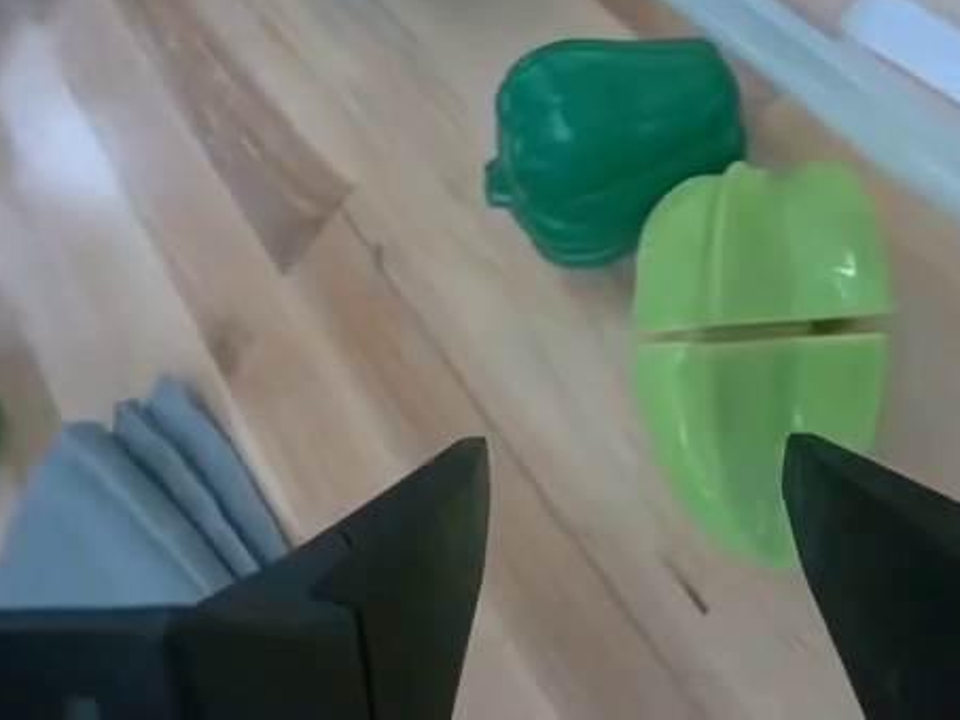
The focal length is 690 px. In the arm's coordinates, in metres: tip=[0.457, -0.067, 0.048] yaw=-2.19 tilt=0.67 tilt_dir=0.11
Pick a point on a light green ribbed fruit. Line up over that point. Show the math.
Light green ribbed fruit: pixel (761, 350)
Where the gripper would land: (689, 452)
Gap right in the image ≈ 0.015 m
Gap up in the image ≈ 0.019 m
Image right, in the arm's axes = (cos(yaw), sin(yaw)) = (cos(-2.19), sin(-2.19)) = (-0.580, -0.814)
Image up, in the arm's axes = (-sin(yaw), cos(yaw)) = (0.814, -0.580)
Move = gap right × image right + gap up × image up = 0.015 × (-0.580, -0.814) + 0.019 × (0.814, -0.580) = (0.007, -0.023) m
Goal = tip + move = (0.457, -0.067) + (0.007, -0.023) = (0.464, -0.090) m
Length of the move = √(0.007² + (-0.023)²) = 0.024 m
Lined up already (within 0.02 m)? 0.024 ≥ 0.02, so no
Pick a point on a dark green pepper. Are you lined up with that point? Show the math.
Dark green pepper: pixel (613, 147)
Where the gripper would land: (689, 452)
Gap right in the image ≈ -0.013 m
Gap up in the image ≈ 0.061 m
Image right, in the arm's axes = (cos(yaw), sin(yaw)) = (cos(-2.19), sin(-2.19)) = (-0.580, -0.814)
Image up, in the arm's axes = (-sin(yaw), cos(yaw)) = (0.814, -0.580)
Move = gap right × image right + gap up × image up = -0.013 × (-0.580, -0.814) + 0.061 × (0.814, -0.580) = (0.057, -0.025) m
Goal = tip + move = (0.457, -0.067) + (0.057, -0.025) = (0.514, -0.092) m
Length of the move = √(0.057² + (-0.025)²) = 0.062 m
Lined up (within 0.02 m)? 0.062 ≥ 0.02, so no
